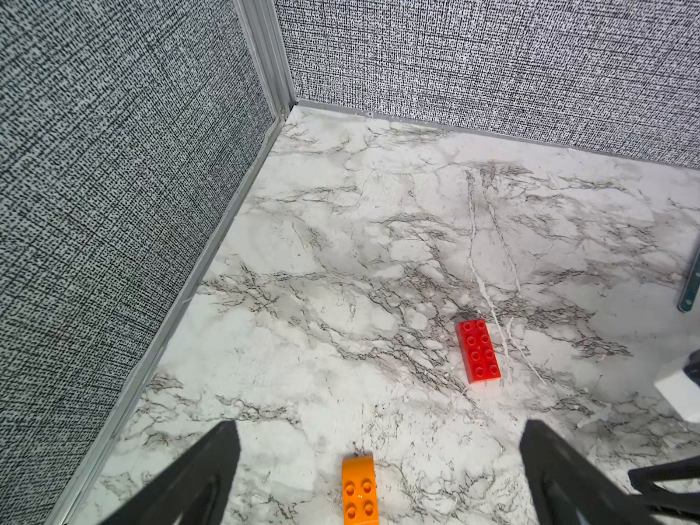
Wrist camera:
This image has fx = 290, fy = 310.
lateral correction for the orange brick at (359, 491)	0.6 inches left
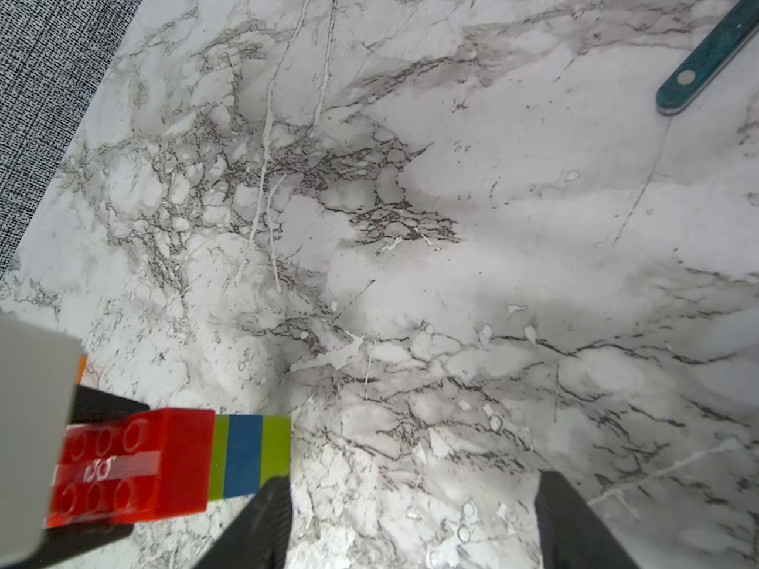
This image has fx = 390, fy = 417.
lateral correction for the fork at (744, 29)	5.0 inches right
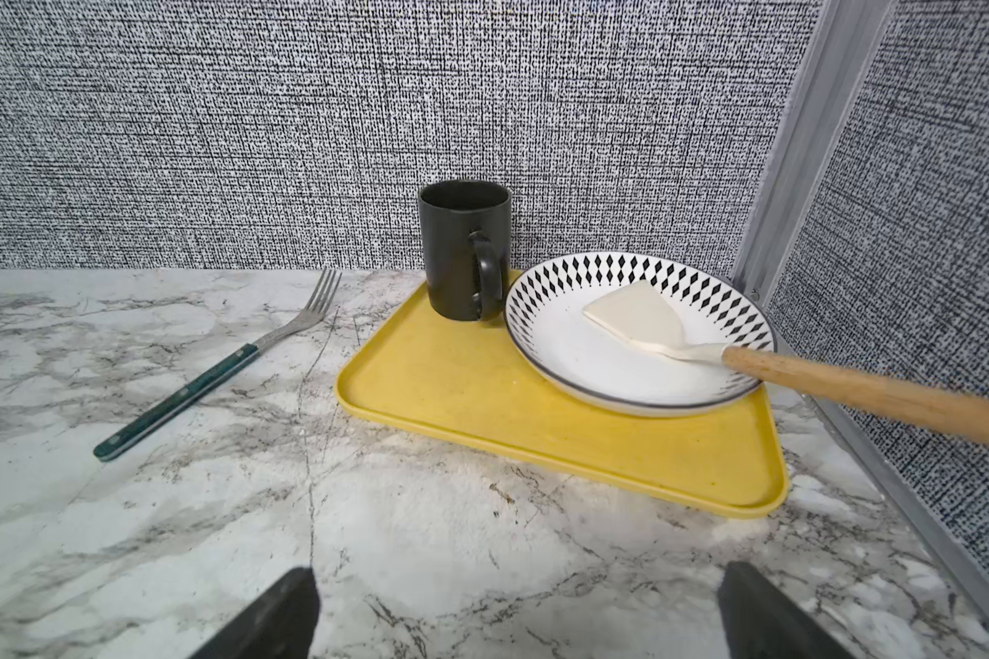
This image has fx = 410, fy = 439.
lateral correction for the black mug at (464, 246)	1.8 inches left
